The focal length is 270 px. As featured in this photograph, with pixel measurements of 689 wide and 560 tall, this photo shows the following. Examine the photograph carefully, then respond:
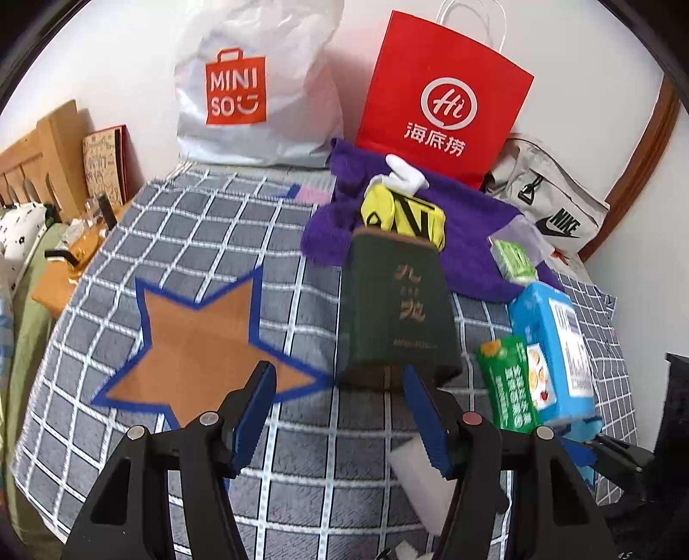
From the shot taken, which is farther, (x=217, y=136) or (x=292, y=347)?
(x=217, y=136)

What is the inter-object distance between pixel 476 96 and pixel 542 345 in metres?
0.339

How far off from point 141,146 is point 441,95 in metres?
0.652

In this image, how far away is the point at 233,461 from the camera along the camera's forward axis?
6.1 centimetres

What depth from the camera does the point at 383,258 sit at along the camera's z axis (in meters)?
0.196

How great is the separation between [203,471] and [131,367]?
171 mm

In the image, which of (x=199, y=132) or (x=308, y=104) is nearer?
(x=308, y=104)

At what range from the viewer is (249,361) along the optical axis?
19.1 cm

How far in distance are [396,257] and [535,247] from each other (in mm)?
295

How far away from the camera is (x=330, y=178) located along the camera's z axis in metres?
0.354

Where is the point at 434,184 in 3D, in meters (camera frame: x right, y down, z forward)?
(0.150, -0.184, 0.376)

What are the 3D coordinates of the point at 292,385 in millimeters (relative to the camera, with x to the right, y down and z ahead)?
(-35, 64, 188)

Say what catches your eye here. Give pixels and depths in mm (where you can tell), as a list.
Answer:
- yellow pouch [405, 217]: 282 mm
- wooden headboard [38, 155]
- dark green box [398, 310]: 171 mm
- Miniso bag [254, 86]: 213 mm
- blue box [555, 349]: 194 mm
- green tissue pack [514, 258]: 298 mm

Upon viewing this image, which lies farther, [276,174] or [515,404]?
[276,174]

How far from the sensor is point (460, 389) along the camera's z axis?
0.701 feet

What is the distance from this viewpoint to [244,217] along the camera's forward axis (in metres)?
0.274

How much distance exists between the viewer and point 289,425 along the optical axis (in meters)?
0.171

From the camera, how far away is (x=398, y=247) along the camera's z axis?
207 millimetres
